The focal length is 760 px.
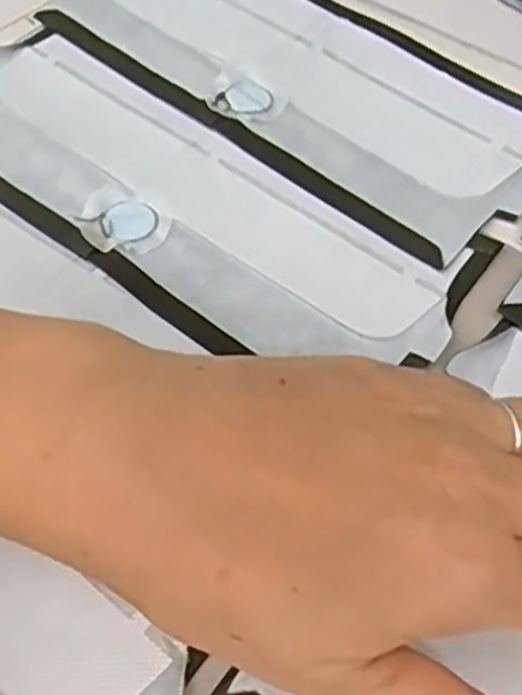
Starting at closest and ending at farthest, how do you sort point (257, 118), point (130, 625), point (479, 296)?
point (130, 625) → point (479, 296) → point (257, 118)

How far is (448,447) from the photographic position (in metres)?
0.181

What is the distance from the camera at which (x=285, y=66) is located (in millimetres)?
345

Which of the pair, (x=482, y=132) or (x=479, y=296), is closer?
(x=479, y=296)

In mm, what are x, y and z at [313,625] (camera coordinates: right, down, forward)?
(11, 60, 169)

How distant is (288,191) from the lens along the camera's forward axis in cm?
30.9

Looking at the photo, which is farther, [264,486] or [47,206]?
[47,206]

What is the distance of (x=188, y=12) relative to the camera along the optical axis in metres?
0.362

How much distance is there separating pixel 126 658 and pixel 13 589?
41mm

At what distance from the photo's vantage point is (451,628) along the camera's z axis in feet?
0.585

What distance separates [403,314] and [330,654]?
0.140 metres

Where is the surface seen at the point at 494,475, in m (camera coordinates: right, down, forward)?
(0.055, 0.030, 0.183)

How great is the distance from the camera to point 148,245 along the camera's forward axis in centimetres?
29.0

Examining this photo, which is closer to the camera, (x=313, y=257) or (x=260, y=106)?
(x=313, y=257)

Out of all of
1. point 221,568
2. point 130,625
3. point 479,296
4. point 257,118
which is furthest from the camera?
point 257,118

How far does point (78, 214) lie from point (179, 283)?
0.053 m

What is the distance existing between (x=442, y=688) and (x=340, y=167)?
20.7cm

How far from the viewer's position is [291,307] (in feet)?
0.908

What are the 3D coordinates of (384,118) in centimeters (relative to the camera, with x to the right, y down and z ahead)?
(5.4, -10.1, 33.4)

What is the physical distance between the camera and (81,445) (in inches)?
6.29

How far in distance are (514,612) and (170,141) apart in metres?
0.223

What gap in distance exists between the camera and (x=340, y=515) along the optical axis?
0.170 m

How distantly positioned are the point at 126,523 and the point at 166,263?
0.474 feet
